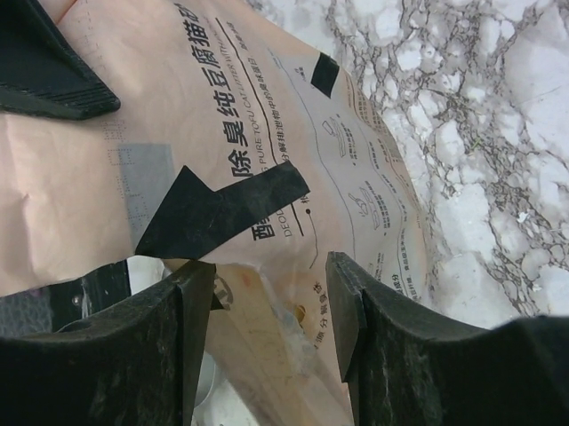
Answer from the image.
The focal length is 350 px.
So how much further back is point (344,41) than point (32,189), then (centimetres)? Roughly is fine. about 26cm
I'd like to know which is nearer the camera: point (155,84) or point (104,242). point (104,242)
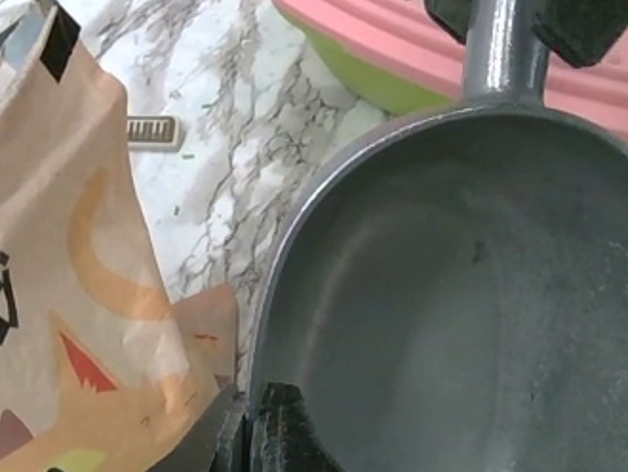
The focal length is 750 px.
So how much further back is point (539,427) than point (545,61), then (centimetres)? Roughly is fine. about 3cm
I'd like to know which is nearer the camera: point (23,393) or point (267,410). point (267,410)
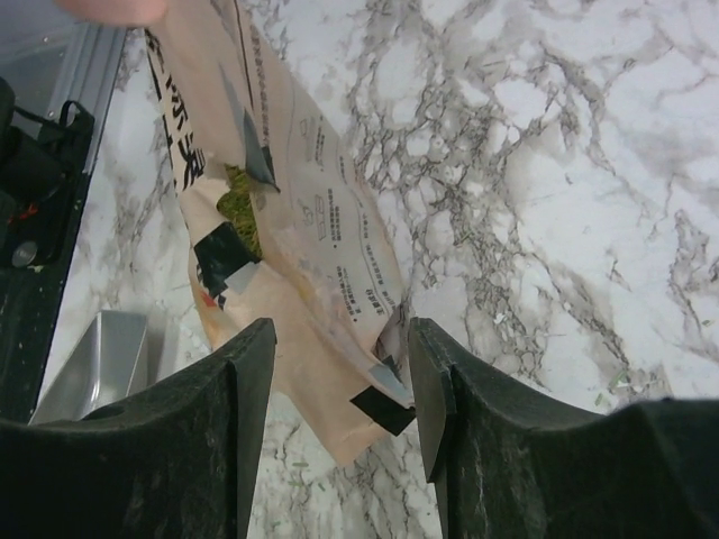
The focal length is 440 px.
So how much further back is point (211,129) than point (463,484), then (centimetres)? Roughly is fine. about 8cm
